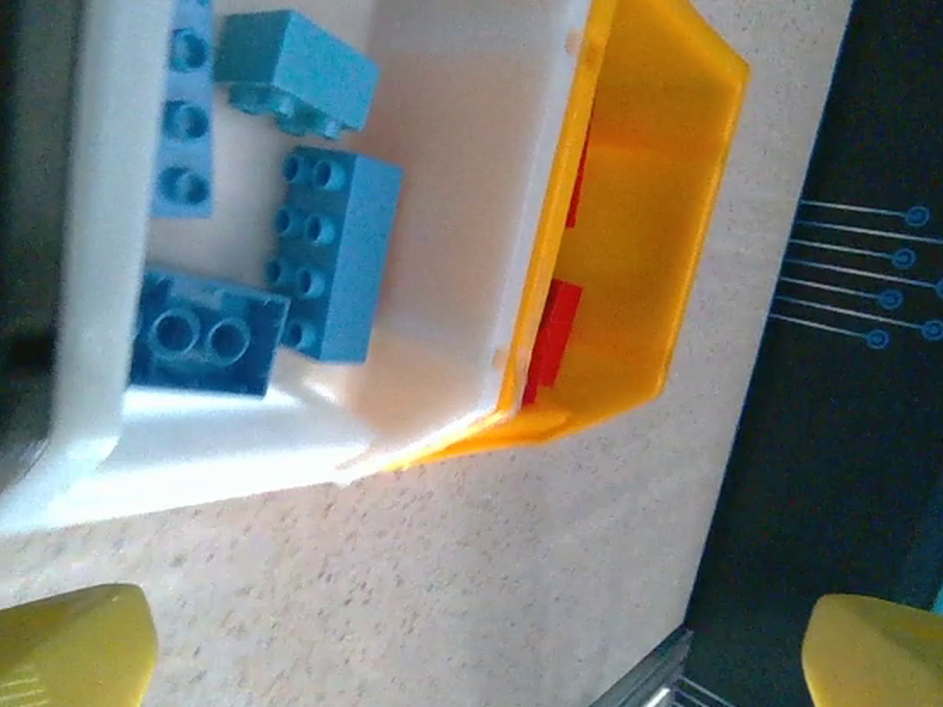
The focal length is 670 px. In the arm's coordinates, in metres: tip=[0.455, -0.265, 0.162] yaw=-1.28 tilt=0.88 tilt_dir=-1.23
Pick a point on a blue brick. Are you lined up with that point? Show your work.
Blue brick: at (207, 335)
Where the gripper would land if lowered vertically: (67, 363)
Offset right in the picture ≈ 0.028 m
Offset up in the picture ≈ 0.006 m
Picture right, in the arm's axes = (cos(yaw), sin(yaw)) = (cos(-1.28), sin(-1.28)) = (0.287, -0.958)
Picture up, in the arm's axes = (-sin(yaw), cos(yaw)) = (0.958, 0.287)
Move = offset right · picture right + offset up · picture up = 0.028 · (0.287, -0.958) + 0.006 · (0.958, 0.287) = (0.014, -0.025) m
Goal = tip + move = (0.455, -0.265) + (0.014, -0.025) = (0.469, -0.290) m
Distance to move = √(0.014² + (-0.025)²) = 0.029 m
Lined up (within 0.02 m)? 0.029 ≥ 0.02, so no
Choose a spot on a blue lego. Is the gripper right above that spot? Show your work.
Blue lego: at (284, 67)
Where the gripper would land if lowered vertically: (67, 363)
Offset right in the picture ≈ 0.056 m
Offset up in the picture ≈ 0.073 m
Picture right, in the arm's axes = (cos(yaw), sin(yaw)) = (cos(-1.28), sin(-1.28)) = (0.287, -0.958)
Picture up, in the arm's axes = (-sin(yaw), cos(yaw)) = (0.958, 0.287)
Move = offset right · picture right + offset up · picture up = 0.056 · (0.287, -0.958) + 0.073 · (0.958, 0.287) = (0.086, -0.033) m
Goal = tip + move = (0.455, -0.265) + (0.086, -0.033) = (0.541, -0.298) m
Distance to move = √(0.086² + (-0.033)²) = 0.092 m
Lined up (within 0.02 m)? 0.092 ≥ 0.02, so no
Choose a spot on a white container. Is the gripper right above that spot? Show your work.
White container: at (474, 50)
Where the gripper would land if lowered vertically: (67, 363)
Offset right in the picture ≈ 0.108 m
Offset up in the picture ≈ 0.077 m
Picture right, in the arm's axes = (cos(yaw), sin(yaw)) = (cos(-1.28), sin(-1.28)) = (0.287, -0.958)
Picture up, in the arm's axes = (-sin(yaw), cos(yaw)) = (0.958, 0.287)
Move = offset right · picture right + offset up · picture up = 0.108 · (0.287, -0.958) + 0.077 · (0.958, 0.287) = (0.105, -0.081) m
Goal = tip + move = (0.455, -0.265) + (0.105, -0.081) = (0.560, -0.346) m
Distance to move = √(0.105² + (-0.081)²) = 0.133 m
Lined up (within 0.02 m)? 0.133 ≥ 0.02, so no
